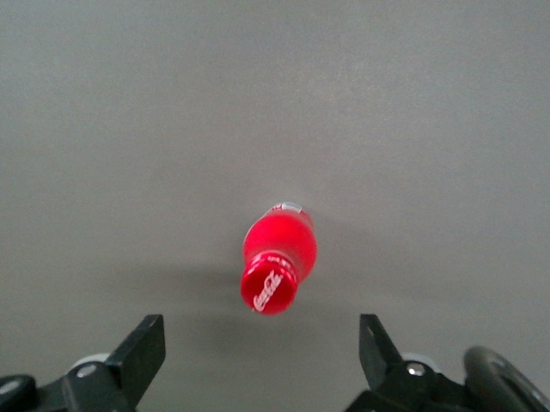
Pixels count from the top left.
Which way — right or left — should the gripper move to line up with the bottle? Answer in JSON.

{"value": "right"}

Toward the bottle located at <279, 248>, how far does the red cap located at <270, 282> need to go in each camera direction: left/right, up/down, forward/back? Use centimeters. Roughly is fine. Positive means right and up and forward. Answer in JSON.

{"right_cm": 0, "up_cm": 1, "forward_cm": 2}

